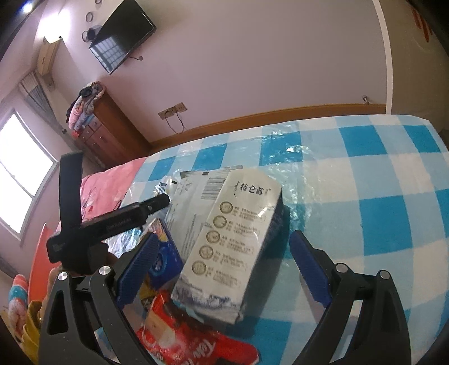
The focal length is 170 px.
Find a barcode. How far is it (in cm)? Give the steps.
Position in the image: (214, 184)
Opposite edges: (207, 199), (217, 177)
Size in pixels = sqrt((217 - 207)^2 + (199 - 177)^2) = 24 px
Real size ≈ 2.9 cm
Distance from the camera = focal length * real size / size in pixels = 170 * 2.9 / 24 = 20.5 cm
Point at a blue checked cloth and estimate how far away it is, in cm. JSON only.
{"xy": [365, 183], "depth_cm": 13.6}
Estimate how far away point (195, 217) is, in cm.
18.2
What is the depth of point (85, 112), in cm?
120.6
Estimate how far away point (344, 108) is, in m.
0.964
